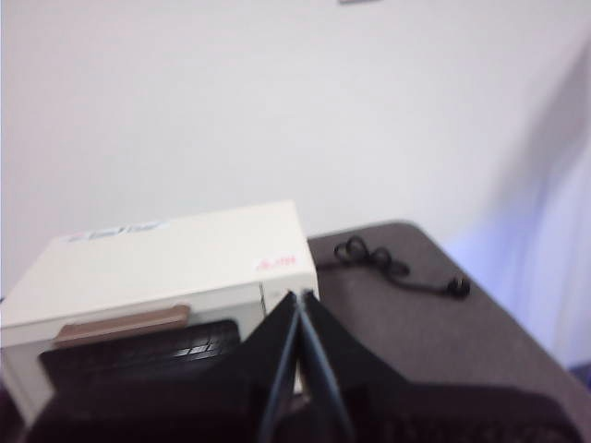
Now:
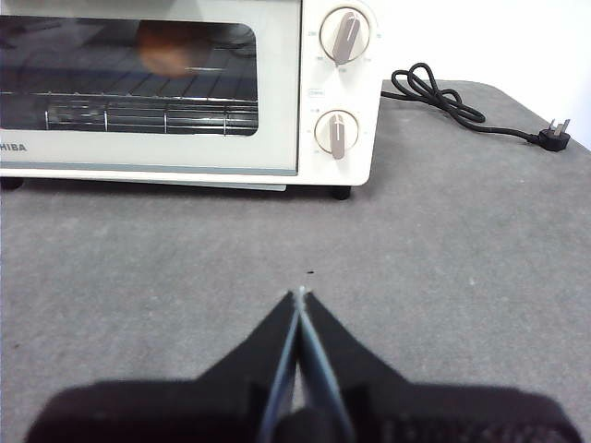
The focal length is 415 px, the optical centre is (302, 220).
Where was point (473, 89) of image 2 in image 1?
[398, 229]
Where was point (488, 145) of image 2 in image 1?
[413, 302]
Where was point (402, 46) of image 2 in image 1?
[338, 210]
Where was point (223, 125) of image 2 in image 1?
hidden
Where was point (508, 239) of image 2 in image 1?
hidden
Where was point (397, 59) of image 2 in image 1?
[337, 219]
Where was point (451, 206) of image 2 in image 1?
hidden
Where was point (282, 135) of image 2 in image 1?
hidden
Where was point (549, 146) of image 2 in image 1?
[456, 295]
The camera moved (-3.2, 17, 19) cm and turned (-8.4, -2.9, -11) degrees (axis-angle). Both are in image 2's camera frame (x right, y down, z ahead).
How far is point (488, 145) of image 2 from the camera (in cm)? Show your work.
Same point in image 1: (413, 302)
Lens distortion: small
With the camera's turn undone = (413, 302) rotated by (8.4, 2.9, 11) degrees = (421, 263)
Disparity in y = 263 - 145 = 118 px
Pixels from centre = 263 - 220 = 43 px
Depth = (focal length * move down - pixels from centre * move ahead) / disparity = (415 * 17 - 43 * 19) / 118 = (7055 - 817) / 118 = 6238 / 118 = 52.9 cm
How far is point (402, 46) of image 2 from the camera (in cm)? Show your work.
Same point in image 1: (338, 210)
Lens distortion: small
With the camera's turn undone = (338, 210) rotated by (8.4, 2.9, 11) degrees = (367, 158)
Disparity in y = 158 - 46 = 112 px
Pixels from centre = 158 - 220 = -62 px
Depth = (focal length * move down - pixels from centre * move ahead) / disparity = (415 * 17 - (-62) * 19) / 112 = (7055 - (-1178)) / 112 = 8233 / 112 = 73.5 cm
